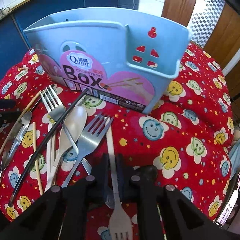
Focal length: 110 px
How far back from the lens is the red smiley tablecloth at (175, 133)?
136 mm

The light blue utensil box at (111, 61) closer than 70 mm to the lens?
no

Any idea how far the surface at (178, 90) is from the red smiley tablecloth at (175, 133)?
75 mm

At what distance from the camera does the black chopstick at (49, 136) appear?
121 mm

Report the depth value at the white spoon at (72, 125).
128 mm

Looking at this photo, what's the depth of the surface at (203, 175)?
117 mm

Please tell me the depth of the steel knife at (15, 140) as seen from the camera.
117 mm

